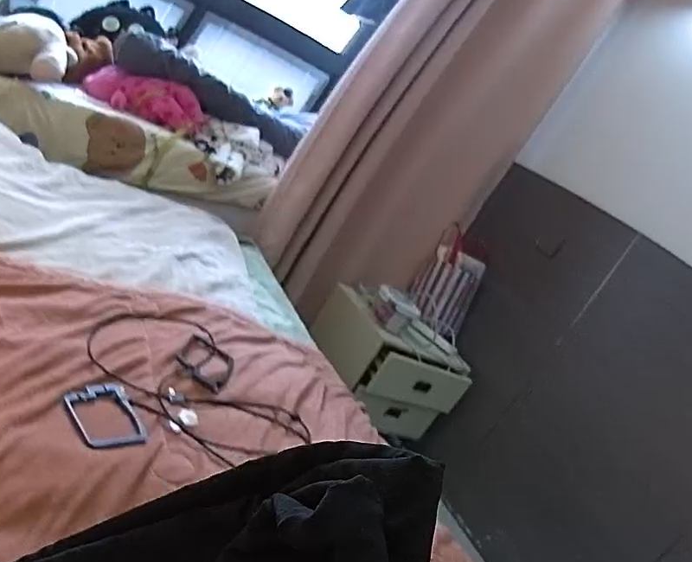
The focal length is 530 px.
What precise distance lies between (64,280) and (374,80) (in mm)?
1032

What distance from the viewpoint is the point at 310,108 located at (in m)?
2.384

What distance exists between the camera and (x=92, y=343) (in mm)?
694

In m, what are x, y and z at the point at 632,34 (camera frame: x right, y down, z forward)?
(1.037, -1.017, 1.698)

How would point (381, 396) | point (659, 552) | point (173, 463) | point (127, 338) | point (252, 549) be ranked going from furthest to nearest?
point (381, 396), point (659, 552), point (127, 338), point (173, 463), point (252, 549)

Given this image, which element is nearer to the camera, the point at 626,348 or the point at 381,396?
the point at 626,348

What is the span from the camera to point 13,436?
469 mm

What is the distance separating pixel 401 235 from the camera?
5.703ft

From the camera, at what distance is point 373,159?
1573mm

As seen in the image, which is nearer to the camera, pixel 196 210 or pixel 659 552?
pixel 659 552

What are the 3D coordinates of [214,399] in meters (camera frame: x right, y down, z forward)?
(-0.184, 0.159, 0.716)

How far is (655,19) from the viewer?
1.646 m

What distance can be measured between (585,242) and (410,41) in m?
0.803

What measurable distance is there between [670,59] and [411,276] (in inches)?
49.11

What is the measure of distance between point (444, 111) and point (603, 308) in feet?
2.509

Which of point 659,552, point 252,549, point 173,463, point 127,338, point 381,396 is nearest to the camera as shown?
point 252,549

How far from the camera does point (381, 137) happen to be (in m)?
1.558

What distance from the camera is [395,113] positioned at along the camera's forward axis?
154.4 cm

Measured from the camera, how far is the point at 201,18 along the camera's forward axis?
6.630ft

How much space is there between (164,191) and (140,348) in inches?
32.91

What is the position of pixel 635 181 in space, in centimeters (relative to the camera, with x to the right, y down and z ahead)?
(88.7, -36.1, 150.8)

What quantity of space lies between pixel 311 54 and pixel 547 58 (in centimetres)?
105.0

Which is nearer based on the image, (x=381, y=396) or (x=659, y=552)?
(x=659, y=552)
